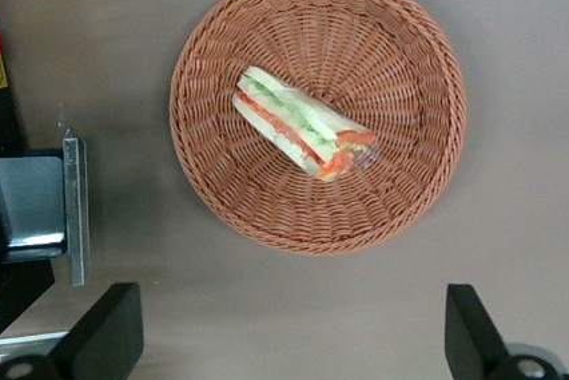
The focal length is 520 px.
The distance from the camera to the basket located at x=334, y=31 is 0.529 meters.
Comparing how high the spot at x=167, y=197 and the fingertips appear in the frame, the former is higher.
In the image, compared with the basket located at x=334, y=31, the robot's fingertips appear lower.
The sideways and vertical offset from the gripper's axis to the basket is 0.013 meters right and 0.086 meters up.
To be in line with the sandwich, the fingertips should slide 0.007 meters right.
